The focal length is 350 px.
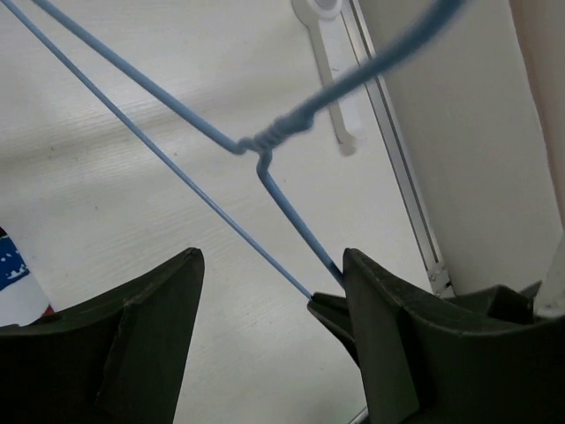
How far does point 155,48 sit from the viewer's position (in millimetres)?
334

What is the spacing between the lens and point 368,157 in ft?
1.545

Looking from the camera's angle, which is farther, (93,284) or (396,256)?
(396,256)

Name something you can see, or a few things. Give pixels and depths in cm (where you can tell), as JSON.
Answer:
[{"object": "rail stand", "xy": [330, 71], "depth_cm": 42.5}, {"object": "light-blue wire hanger", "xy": [265, 140]}]

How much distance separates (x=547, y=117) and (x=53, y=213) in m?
0.573

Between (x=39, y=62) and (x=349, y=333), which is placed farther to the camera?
(x=39, y=62)

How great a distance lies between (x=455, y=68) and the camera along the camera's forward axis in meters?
0.467

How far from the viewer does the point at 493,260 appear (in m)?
0.529

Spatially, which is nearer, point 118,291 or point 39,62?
point 118,291

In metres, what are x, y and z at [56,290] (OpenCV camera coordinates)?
(-0.188, 0.060, 0.282)

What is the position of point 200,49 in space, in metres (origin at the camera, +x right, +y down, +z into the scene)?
(-0.088, -0.175, 0.358)

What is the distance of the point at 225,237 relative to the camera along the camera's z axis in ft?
1.181

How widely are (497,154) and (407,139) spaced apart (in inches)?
5.02

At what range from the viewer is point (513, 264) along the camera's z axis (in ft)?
1.677

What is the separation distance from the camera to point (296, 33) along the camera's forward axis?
42.1cm

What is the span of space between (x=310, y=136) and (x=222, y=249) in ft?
0.576

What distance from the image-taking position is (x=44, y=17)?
289 mm

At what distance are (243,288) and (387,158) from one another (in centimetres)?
27.6
